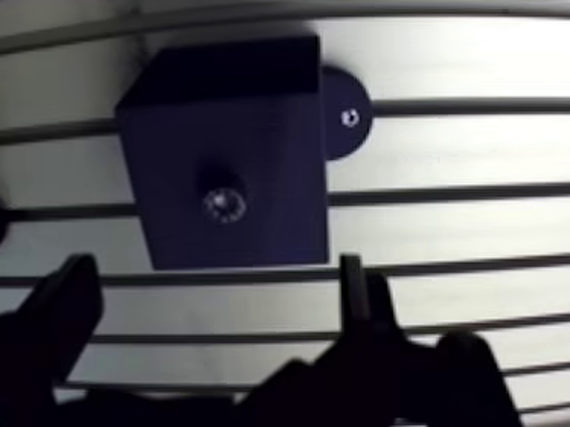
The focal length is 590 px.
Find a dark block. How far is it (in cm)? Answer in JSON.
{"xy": [217, 112], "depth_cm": 20.0}
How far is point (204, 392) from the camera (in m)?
0.391
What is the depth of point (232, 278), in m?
0.339
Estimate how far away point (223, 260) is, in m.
0.236
